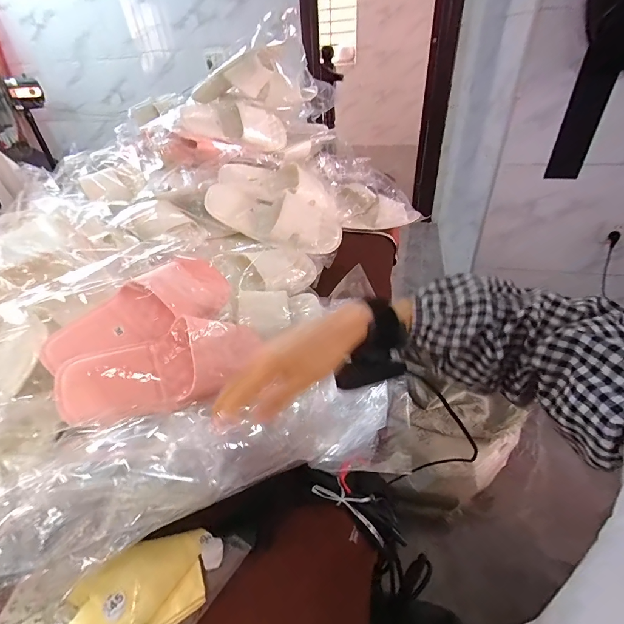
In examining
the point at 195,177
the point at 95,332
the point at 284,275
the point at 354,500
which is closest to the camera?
the point at 354,500

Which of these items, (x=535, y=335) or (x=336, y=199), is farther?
(x=336, y=199)

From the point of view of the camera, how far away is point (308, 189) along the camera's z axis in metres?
0.72

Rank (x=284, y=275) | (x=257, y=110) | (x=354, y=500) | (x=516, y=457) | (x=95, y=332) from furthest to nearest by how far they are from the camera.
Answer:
1. (x=516, y=457)
2. (x=257, y=110)
3. (x=284, y=275)
4. (x=95, y=332)
5. (x=354, y=500)

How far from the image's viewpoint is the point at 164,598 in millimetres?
289

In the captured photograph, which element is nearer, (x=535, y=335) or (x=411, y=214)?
(x=535, y=335)

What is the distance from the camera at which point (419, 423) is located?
1016 millimetres

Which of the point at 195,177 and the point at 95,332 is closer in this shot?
the point at 95,332

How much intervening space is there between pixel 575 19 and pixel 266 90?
78.5 centimetres

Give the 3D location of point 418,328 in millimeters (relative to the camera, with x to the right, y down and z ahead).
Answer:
(97, 15, 312)

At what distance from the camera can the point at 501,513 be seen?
1.05 meters

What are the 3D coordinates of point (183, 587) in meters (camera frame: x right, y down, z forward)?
(-0.111, 0.239, 0.296)

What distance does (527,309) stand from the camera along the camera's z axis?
30.0cm

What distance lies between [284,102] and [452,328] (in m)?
0.70

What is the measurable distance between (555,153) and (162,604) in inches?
54.25

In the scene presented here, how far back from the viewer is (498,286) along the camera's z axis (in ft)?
1.10

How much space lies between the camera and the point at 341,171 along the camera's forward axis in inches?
38.76

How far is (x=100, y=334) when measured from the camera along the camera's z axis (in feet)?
1.37

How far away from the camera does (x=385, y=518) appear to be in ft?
1.17

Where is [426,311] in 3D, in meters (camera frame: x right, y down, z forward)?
(0.103, 0.000, 0.309)

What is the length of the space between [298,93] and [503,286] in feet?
2.23

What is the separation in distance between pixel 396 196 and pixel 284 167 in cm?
30.2

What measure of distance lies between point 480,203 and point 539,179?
218 millimetres
